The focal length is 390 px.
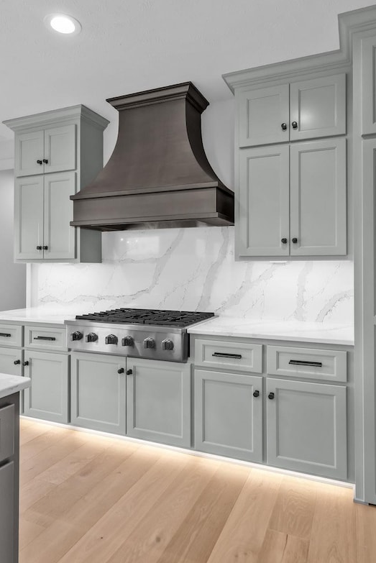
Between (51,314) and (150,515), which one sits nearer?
(150,515)

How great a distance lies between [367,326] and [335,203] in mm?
867

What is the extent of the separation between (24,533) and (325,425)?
169 centimetres

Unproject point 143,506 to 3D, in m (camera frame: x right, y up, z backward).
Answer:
(-0.24, -1.23, -2.19)

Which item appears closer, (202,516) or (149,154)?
(202,516)

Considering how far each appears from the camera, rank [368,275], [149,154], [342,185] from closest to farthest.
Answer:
[368,275] < [342,185] < [149,154]

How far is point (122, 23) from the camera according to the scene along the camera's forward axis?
7.03 ft

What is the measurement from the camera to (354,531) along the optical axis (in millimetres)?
1951

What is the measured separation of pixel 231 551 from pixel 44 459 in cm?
144

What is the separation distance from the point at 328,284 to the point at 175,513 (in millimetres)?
1820

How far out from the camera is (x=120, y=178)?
3024 millimetres

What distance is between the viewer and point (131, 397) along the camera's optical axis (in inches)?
112

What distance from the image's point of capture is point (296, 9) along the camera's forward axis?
2.01 m

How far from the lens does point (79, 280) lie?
3.82 meters

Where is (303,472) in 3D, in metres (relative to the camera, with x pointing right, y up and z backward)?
(0.70, -1.16, -2.40)

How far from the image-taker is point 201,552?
1.84m

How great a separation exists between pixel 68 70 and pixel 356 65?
1.89 meters

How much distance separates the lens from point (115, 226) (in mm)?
3268

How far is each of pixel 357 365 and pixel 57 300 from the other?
2910mm

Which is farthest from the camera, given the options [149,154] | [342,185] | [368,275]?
[149,154]

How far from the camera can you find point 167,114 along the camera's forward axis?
2.97m

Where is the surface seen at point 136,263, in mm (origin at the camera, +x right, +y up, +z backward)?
(-464, 167, -3540)

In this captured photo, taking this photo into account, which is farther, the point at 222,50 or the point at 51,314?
the point at 51,314
